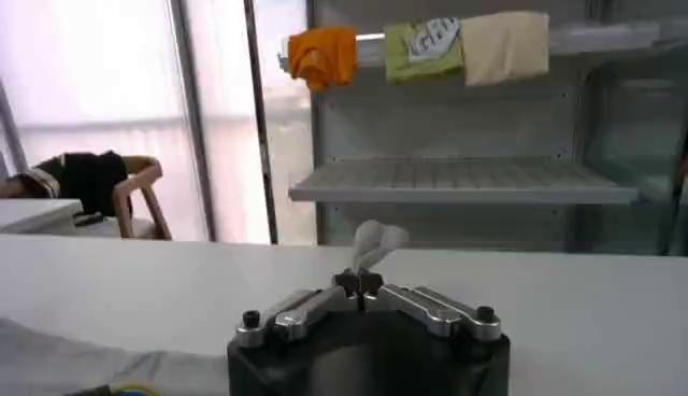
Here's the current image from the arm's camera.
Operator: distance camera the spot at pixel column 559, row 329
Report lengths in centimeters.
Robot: 29.2 cm
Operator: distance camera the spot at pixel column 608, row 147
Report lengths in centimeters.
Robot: 104.9 cm
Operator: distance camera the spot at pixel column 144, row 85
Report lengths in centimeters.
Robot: 177.3 cm
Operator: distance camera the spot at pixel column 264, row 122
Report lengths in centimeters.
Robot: 92.6 cm
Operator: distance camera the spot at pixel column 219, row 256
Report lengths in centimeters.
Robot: 46.9 cm
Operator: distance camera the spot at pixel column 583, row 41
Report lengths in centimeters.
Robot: 81.6 cm
